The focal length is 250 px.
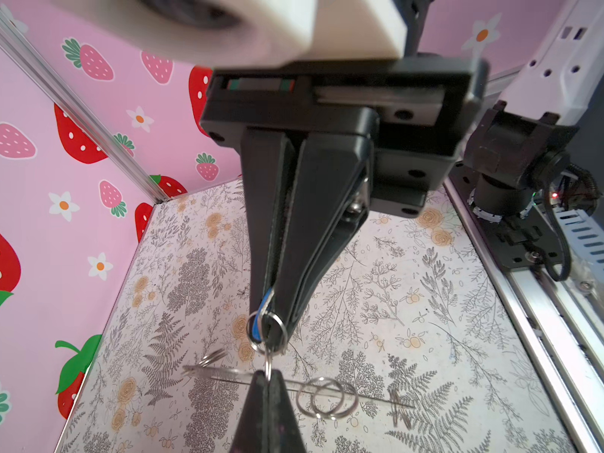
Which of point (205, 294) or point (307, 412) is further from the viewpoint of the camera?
point (205, 294)

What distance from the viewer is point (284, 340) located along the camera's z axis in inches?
3.95

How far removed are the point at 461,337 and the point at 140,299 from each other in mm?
597

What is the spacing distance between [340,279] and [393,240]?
0.11 metres

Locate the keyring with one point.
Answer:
(325, 395)

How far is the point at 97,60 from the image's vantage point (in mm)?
502

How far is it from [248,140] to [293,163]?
1.9 centimetres

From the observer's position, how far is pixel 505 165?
12.89 inches

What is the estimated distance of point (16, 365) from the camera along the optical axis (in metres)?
0.37

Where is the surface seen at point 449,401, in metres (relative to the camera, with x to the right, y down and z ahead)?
(0.166, 0.188, 0.306)

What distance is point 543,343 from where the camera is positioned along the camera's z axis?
325 mm

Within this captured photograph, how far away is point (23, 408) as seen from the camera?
1.197 feet

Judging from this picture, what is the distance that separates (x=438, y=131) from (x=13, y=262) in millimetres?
658

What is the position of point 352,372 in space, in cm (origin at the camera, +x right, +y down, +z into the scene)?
(6.5, 18.5, 34.5)

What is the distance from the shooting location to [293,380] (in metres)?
0.35

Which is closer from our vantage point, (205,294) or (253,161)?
(253,161)

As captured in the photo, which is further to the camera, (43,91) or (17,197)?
(43,91)

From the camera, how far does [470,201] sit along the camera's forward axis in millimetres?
431
